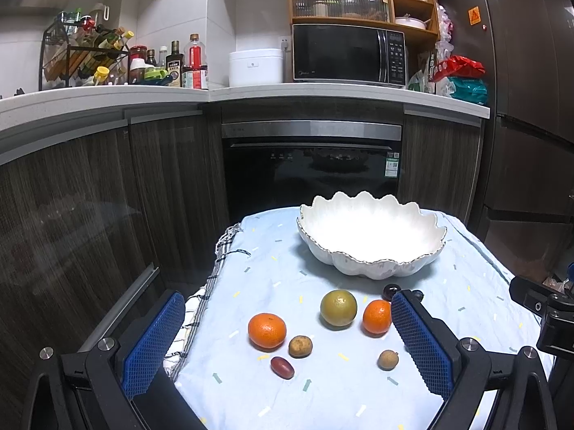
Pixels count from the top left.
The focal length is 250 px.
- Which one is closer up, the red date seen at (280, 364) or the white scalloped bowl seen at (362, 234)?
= red date
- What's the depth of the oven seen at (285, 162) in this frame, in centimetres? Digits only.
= 77.9
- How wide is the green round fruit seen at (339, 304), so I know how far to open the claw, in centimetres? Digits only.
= 4.5
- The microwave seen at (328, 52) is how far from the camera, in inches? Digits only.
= 30.0
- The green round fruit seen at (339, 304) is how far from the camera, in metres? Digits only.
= 0.283
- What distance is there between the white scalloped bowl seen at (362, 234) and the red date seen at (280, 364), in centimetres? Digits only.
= 33.9
